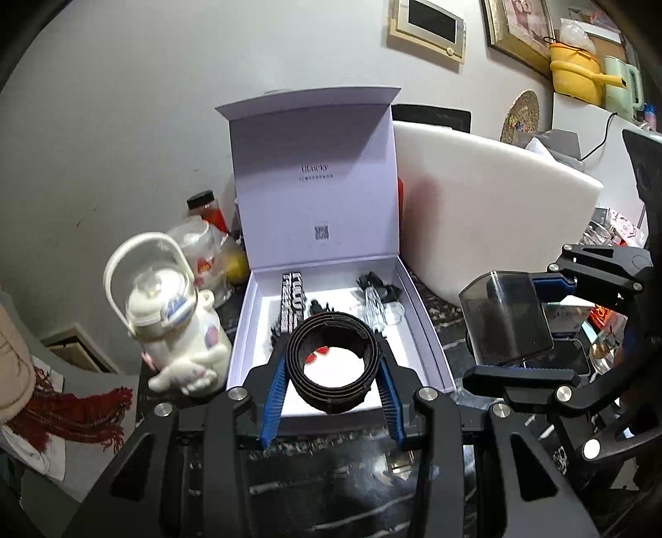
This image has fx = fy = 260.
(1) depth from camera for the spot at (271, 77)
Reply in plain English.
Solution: The scene depth at the spot at (271, 77) is 37.3 centimetres.
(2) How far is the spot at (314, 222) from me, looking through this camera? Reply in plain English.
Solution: The scene depth at the spot at (314, 222) is 34.4 centimetres.
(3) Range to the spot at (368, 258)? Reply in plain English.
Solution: The estimated depth of the spot at (368, 258) from the camera is 37.1 centimetres.
